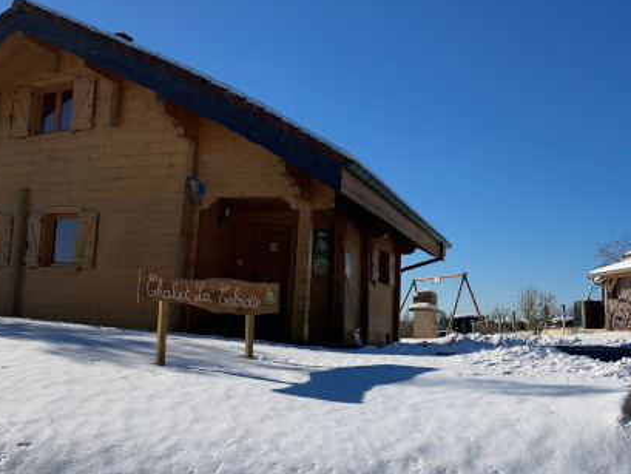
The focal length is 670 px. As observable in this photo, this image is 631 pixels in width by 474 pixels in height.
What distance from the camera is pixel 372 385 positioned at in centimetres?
567

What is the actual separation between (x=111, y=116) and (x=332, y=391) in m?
7.18

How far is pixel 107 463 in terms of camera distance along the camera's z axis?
378 cm

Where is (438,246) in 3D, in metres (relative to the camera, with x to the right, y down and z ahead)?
(2.73, 0.21, 15.83)

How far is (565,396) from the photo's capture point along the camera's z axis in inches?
207

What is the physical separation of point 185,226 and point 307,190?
1928mm

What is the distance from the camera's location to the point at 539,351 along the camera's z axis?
912 cm

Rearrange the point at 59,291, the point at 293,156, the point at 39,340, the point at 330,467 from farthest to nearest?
the point at 59,291 > the point at 293,156 > the point at 39,340 > the point at 330,467

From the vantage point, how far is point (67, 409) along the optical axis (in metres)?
4.56

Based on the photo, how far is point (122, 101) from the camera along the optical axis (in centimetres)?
1087

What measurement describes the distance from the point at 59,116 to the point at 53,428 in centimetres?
861

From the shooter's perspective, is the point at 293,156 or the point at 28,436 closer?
the point at 28,436

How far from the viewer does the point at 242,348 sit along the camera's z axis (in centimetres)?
803

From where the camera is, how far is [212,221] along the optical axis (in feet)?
34.7

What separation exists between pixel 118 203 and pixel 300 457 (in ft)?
24.8

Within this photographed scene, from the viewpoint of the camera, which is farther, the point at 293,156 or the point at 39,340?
the point at 293,156

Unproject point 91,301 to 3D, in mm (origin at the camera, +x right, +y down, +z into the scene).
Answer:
(-3637, 1053, 10582)

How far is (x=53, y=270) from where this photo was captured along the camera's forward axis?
11.0 meters

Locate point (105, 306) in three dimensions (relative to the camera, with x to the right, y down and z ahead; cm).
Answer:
(-336, 111, 1045)

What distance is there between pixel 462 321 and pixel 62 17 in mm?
21505

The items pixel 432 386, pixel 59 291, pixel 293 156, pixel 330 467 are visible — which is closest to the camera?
pixel 330 467

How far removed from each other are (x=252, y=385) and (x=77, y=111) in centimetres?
744

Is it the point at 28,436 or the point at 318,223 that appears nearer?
the point at 28,436
